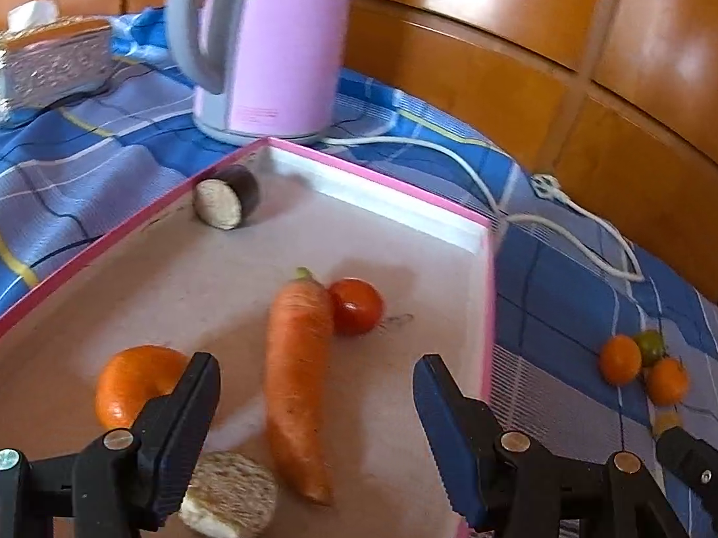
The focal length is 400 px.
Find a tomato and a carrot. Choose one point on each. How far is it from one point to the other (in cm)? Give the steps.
Tomato: at (357, 307), depth ~ 19.1 cm
Carrot: at (296, 375), depth ~ 15.1 cm
Difference across the image ~ 3.4 cm
Depth difference = 19.1 - 15.1 = 4.0 cm
Distance = sqrt(difference across the image**2 + depth difference**2) = sqrt(3.4**2 + 4.0**2) = 5.2 cm
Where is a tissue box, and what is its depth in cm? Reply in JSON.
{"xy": [43, 66], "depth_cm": 33.4}
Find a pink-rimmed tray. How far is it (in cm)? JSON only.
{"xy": [372, 181], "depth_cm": 30.1}
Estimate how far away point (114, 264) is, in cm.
18.9
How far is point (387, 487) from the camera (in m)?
0.14
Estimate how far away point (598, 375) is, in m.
0.23
